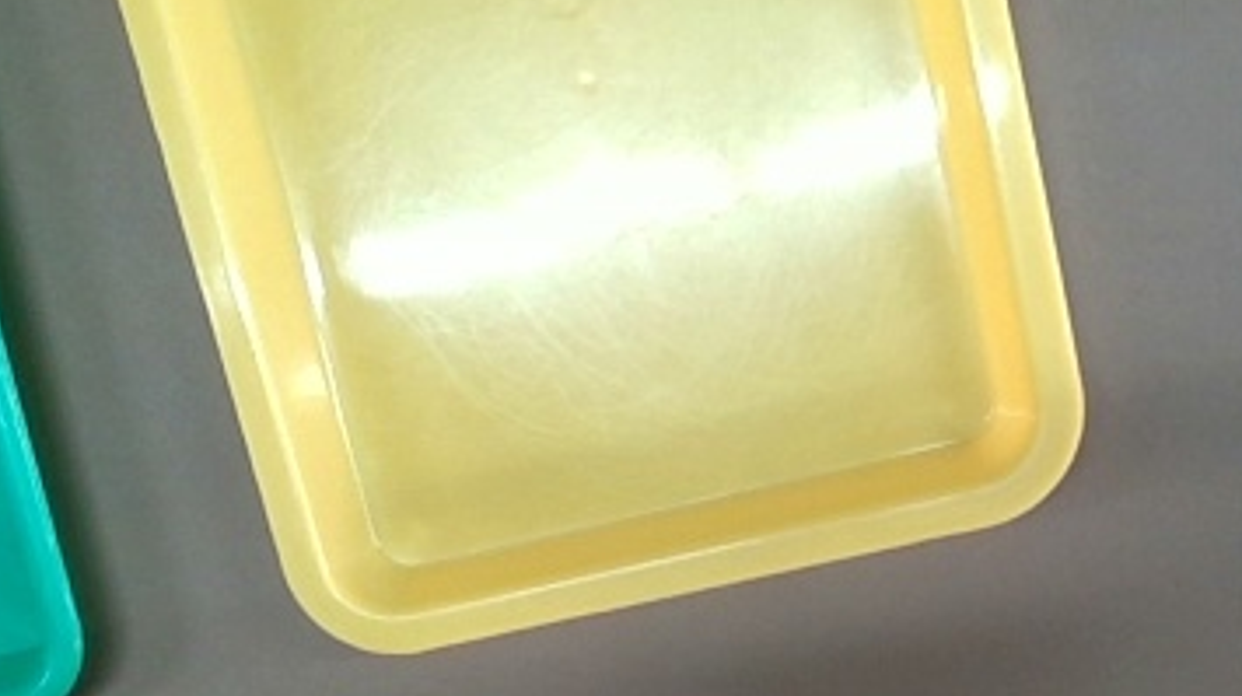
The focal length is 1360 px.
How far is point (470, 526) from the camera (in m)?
0.47
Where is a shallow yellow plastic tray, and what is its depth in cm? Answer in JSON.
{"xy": [589, 183], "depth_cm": 44.6}
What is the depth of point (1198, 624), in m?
0.47
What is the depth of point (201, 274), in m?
0.43
